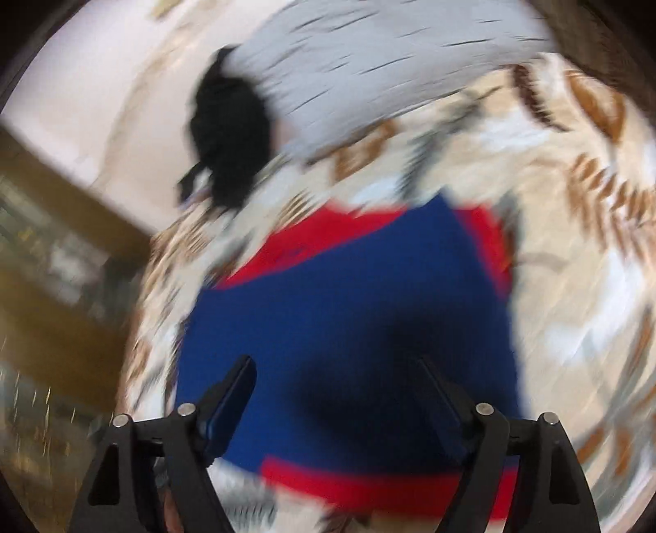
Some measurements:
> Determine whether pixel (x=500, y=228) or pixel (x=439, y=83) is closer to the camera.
pixel (x=500, y=228)
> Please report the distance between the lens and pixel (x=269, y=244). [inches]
13.1
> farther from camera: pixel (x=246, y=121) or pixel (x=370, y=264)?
pixel (x=246, y=121)
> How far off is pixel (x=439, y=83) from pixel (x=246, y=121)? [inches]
15.9
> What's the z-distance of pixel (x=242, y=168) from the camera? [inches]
19.7
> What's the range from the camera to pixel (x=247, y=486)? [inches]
7.5
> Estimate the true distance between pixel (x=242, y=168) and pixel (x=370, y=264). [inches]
17.7
